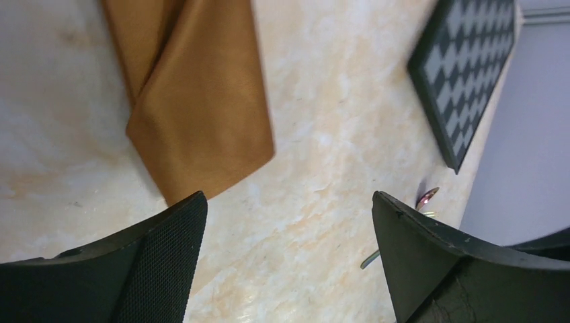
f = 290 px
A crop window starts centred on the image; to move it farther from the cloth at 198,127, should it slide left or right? Right
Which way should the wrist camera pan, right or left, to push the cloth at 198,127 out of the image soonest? Right
